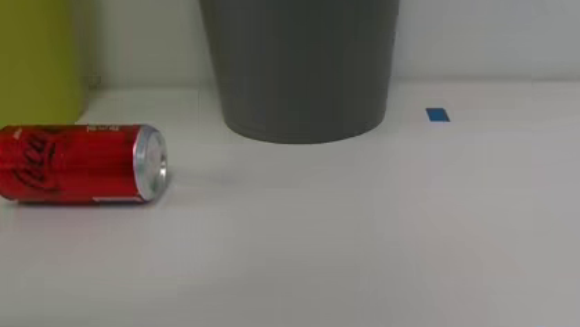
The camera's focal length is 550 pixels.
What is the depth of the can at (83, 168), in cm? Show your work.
Actual size ≈ 5.2 cm
Edge pixels: (83, 125), (83, 202)
Size in pixels = 202 - 125 = 77 px
Depth = focal length · actual size / size in pixels = 550 · 5.2 / 77 = 37.1 cm
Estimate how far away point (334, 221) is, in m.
0.36
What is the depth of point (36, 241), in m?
0.34
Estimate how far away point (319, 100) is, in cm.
45.1
